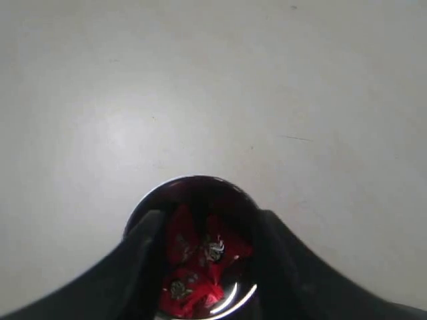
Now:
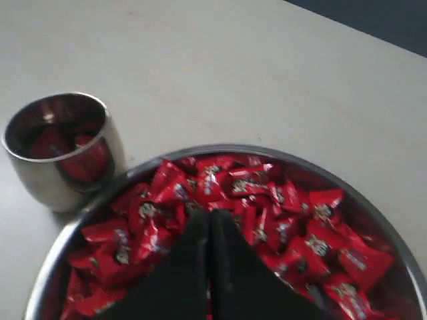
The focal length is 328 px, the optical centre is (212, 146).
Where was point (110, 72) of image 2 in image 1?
[260, 102]
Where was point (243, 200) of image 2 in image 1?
out of view
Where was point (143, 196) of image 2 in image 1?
out of view
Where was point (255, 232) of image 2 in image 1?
out of view
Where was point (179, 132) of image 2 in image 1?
[341, 228]
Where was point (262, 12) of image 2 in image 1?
out of view
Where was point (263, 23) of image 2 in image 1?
out of view
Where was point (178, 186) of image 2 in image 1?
out of view
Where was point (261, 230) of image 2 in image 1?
out of view
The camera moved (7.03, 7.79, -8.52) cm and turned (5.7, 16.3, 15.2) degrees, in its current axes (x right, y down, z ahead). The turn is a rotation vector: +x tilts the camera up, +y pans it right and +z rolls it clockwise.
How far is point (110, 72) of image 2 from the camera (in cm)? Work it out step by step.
Match in image 1: (260, 102)
Lens distortion: small
Without the rotation = (260, 102) rotated by (-5.7, -16.3, -15.2) degrees = (158, 136)
Parallax in y = 136 - 72 = 64 px
Pixels from centre = 136 - 146 = -10 px
Depth = (focal length × move down - pixels from centre × move ahead) / parallax = (328 × 7.79 - (-10) × (-8.52)) / 64 = (2555.12 - 85.2) / 64 = 2469.92 / 64 = 38.6 cm
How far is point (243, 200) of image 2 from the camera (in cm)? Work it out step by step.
Match in image 1: out of view, so can't triangulate
Estimated depth ≈ 24.3 cm
